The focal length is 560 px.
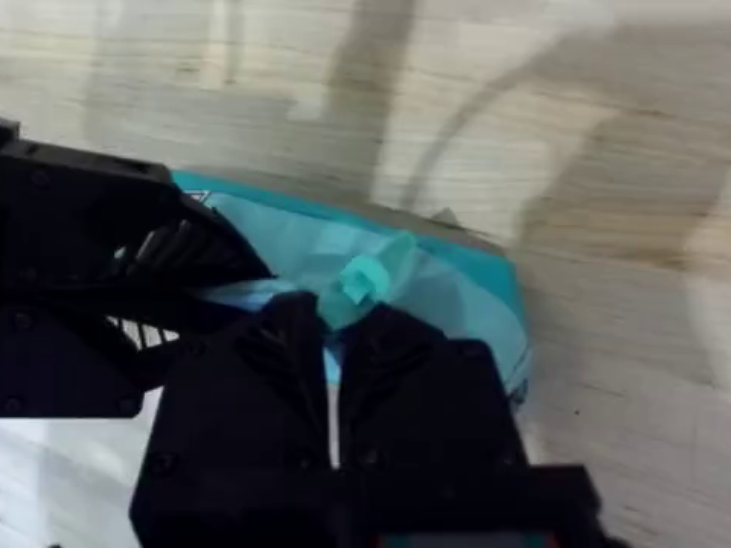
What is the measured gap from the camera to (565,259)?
0.850 feet

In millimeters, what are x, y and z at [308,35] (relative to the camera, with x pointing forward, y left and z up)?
(276, 29, 120)

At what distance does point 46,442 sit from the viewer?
0.40 meters

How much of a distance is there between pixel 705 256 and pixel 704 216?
0.02 m

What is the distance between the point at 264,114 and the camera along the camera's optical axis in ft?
0.96

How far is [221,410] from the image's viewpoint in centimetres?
14.6

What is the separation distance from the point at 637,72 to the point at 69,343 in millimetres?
240

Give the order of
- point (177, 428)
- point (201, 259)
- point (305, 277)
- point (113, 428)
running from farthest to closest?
point (113, 428), point (305, 277), point (201, 259), point (177, 428)

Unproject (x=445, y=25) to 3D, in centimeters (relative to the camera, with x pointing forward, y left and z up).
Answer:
(25.5, -3.6, 11.4)

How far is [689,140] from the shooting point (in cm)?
23.4

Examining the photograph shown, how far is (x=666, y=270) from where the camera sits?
247 mm

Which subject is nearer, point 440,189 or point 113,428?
point 440,189

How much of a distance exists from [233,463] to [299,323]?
0.05m

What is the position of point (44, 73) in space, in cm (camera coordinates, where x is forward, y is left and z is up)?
(33.6, 20.2, 12.6)

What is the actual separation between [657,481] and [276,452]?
211mm

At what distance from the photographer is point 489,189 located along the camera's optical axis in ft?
0.86

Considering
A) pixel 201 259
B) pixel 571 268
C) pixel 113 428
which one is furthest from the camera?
pixel 113 428

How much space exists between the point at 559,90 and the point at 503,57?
0.094ft

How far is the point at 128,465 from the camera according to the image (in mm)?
378

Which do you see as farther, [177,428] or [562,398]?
[562,398]

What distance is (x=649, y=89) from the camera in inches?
9.26

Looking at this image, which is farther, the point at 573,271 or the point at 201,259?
the point at 573,271
